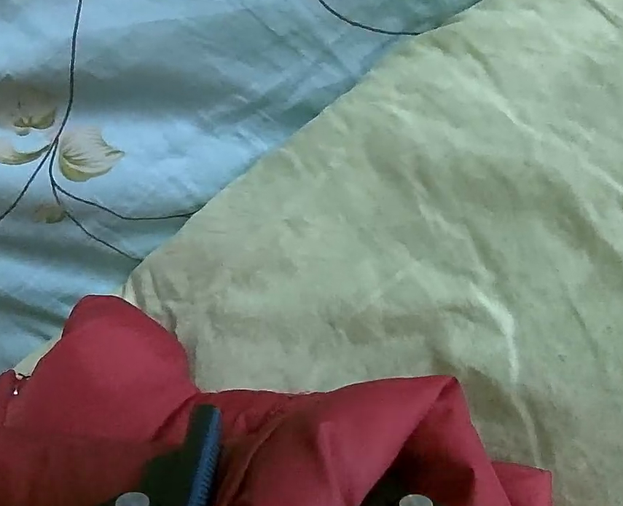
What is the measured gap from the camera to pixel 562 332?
11.5 centimetres

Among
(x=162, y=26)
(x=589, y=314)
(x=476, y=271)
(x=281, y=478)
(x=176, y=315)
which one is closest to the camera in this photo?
(x=281, y=478)

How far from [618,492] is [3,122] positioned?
28.6 cm

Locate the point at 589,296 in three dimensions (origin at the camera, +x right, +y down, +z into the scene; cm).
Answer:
(8.3, 1.1, 11.5)

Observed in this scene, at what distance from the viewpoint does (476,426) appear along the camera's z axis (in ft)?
0.39

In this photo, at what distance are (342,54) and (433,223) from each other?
0.10m

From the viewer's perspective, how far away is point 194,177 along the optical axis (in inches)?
8.74

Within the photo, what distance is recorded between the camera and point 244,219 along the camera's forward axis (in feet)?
0.68

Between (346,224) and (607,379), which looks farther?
(346,224)

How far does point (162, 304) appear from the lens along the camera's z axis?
0.740ft

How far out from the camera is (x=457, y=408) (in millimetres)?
107

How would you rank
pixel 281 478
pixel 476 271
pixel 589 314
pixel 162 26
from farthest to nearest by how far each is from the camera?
pixel 162 26 → pixel 476 271 → pixel 589 314 → pixel 281 478

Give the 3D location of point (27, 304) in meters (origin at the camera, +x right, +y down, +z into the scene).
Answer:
(-0.187, 0.031, 0.252)

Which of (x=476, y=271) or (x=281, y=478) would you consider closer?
(x=281, y=478)

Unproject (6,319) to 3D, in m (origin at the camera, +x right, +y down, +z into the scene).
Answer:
(-0.210, 0.042, 0.255)

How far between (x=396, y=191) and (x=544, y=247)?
61 mm

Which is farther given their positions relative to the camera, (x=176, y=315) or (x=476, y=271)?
(x=176, y=315)

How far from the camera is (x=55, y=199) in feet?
0.69

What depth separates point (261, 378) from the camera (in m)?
0.17

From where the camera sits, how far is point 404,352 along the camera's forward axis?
143 mm

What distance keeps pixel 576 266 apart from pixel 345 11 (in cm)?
14.6

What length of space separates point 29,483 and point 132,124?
0.17 m
